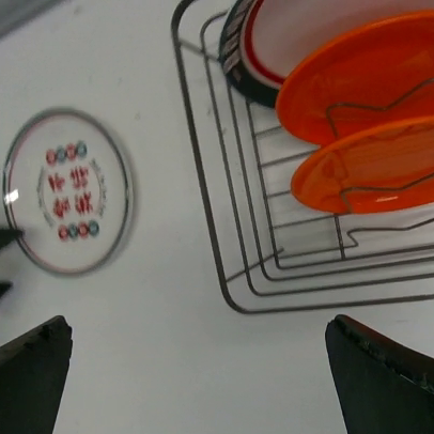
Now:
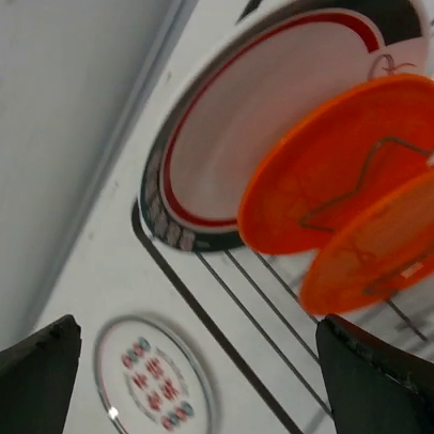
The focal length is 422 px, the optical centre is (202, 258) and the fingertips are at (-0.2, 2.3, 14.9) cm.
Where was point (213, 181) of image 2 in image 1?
[289, 25]
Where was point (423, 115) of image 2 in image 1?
out of view
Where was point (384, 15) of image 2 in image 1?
out of view
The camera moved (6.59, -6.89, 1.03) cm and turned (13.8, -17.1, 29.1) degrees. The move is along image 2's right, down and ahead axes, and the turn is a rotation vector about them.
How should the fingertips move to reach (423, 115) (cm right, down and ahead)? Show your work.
In image 1: out of view, so can't triangulate
Depth ≈ 25.0 cm
Right of the camera ≈ 13.3 cm
Down from the camera ≈ -8.5 cm
Offset = (right, down, depth) - fingertips = (13.3, -8.5, 25.0) - (-0.2, 2.3, 14.9) = (13.5, -10.8, 10.1) cm
If I closed now, would that point be between the fingertips? no
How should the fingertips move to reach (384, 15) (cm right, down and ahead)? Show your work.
In image 1: out of view, so can't triangulate
Depth ≈ 20.7 cm
Right of the camera ≈ 9.0 cm
Down from the camera ≈ -12.1 cm
Offset = (right, down, depth) - fingertips = (9.0, -12.1, 20.7) - (-0.2, 2.3, 14.9) = (9.2, -14.4, 5.8) cm
If I closed now, would that point be between the fingertips? no
